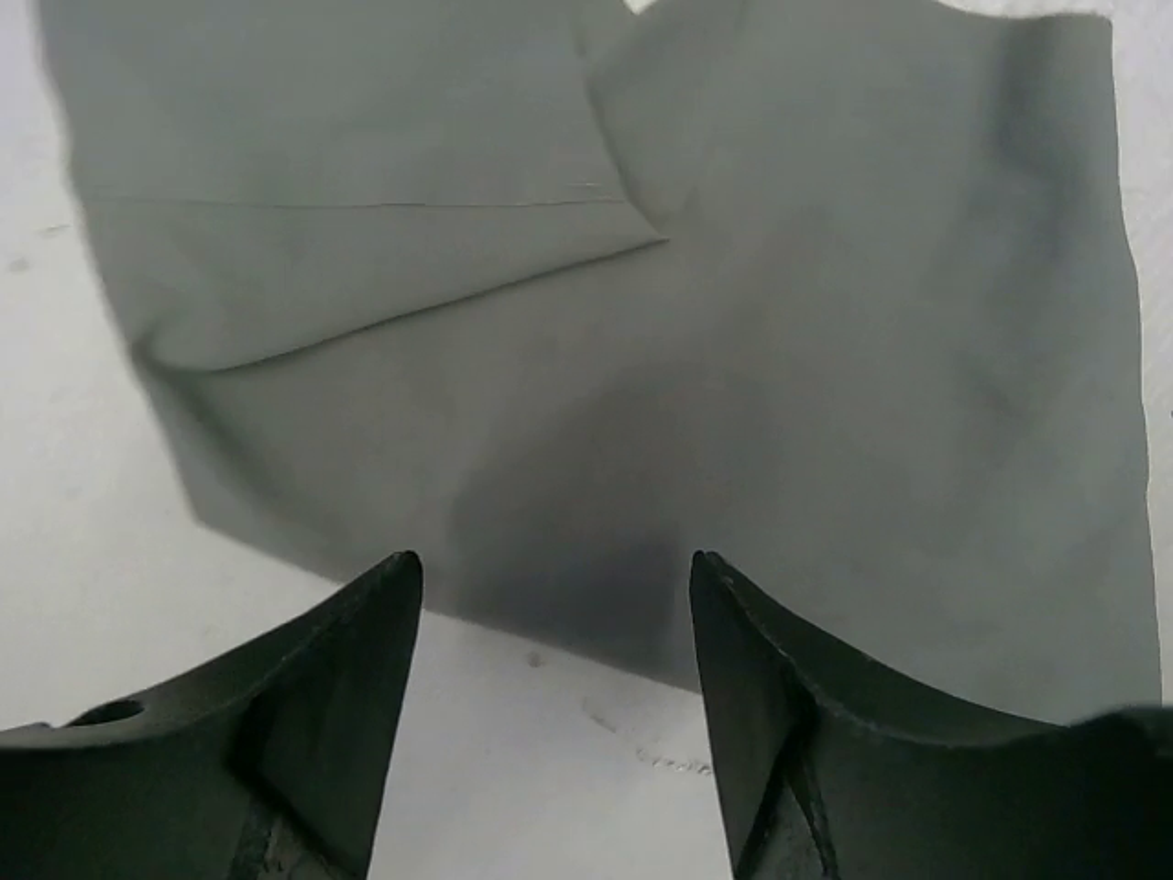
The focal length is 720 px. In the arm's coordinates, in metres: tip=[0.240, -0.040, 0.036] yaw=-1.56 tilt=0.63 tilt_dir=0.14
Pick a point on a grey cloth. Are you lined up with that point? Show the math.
Grey cloth: at (552, 297)
Going straight down, the gripper lands at: (573, 524)
Offset right in the image ~ -0.004 m
Offset up in the image ~ 0.053 m
Image right, in the arm's axes = (cos(yaw), sin(yaw)) = (cos(-1.56), sin(-1.56)) = (0.011, -1.000)
Image up, in the arm's axes = (-sin(yaw), cos(yaw)) = (1.000, 0.011)
Move = offset right * image right + offset up * image up = -0.004 * (0.011, -1.000) + 0.053 * (1.000, 0.011) = (0.053, 0.005) m
Goal = tip + move = (0.240, -0.040) + (0.053, 0.005) = (0.293, -0.035) m
Length of the move = sqrt(0.053**2 + 0.005**2) = 0.053 m
Lined up (within 0.02 m)? 0.053 >= 0.02, so no
